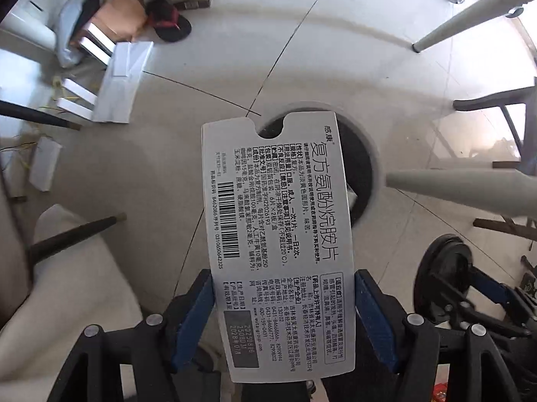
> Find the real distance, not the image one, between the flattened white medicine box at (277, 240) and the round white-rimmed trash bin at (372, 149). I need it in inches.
12.1 inches.
